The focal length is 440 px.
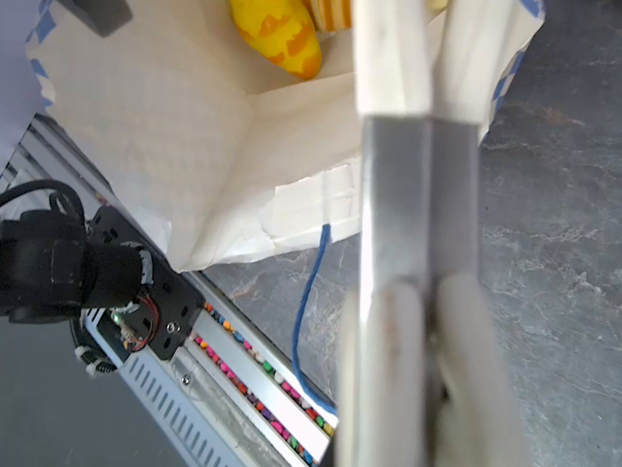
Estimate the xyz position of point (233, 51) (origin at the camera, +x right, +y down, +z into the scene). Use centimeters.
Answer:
(-6.9, -15.8, 41.4)

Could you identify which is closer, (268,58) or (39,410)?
(268,58)

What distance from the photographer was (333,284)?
0.43 m

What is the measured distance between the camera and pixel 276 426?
451 millimetres

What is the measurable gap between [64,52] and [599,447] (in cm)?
41.4

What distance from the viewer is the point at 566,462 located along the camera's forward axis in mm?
309

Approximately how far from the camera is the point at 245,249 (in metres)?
0.32

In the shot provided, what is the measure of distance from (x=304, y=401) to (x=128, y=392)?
0.22m

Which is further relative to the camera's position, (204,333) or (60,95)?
(204,333)

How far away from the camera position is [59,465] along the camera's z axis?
1.947 ft

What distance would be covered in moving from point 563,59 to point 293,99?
0.794 ft

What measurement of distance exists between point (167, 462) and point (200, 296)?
148 mm

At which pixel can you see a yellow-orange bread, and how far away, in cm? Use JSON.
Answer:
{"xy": [272, 10], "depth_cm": 37.0}

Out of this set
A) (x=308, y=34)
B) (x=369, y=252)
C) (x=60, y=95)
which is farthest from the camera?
(x=308, y=34)

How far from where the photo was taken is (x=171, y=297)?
0.53 metres

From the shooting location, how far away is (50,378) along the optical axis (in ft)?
2.05

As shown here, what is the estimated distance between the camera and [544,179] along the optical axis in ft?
1.08

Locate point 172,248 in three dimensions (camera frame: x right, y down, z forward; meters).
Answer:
(-0.084, 0.006, 0.313)
